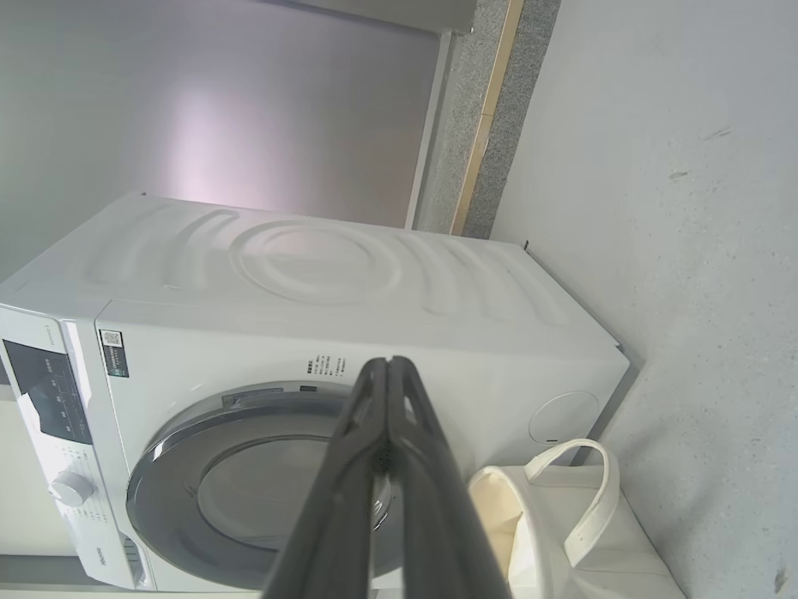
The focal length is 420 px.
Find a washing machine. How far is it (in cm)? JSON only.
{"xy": [192, 324], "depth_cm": 48.9}
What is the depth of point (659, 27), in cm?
63.9
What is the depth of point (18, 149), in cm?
112.5
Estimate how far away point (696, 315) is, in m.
0.531
